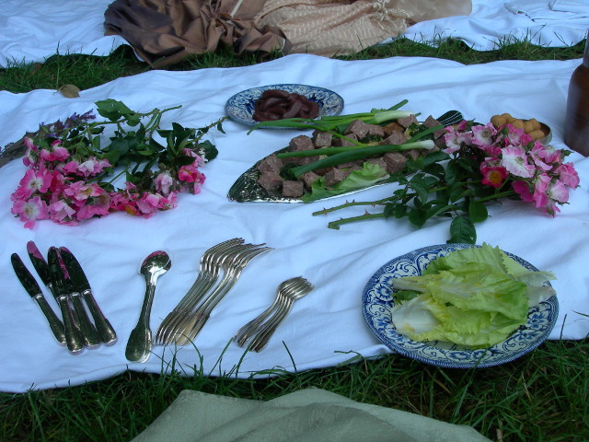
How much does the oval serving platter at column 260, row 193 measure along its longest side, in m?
About 0.44m
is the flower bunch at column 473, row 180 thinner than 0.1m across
No
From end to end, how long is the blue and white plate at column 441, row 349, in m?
About 0.25m
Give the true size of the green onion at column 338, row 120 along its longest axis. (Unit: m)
About 0.32m
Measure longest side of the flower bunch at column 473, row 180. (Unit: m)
About 0.42m
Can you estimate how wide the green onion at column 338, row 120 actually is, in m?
About 0.02m
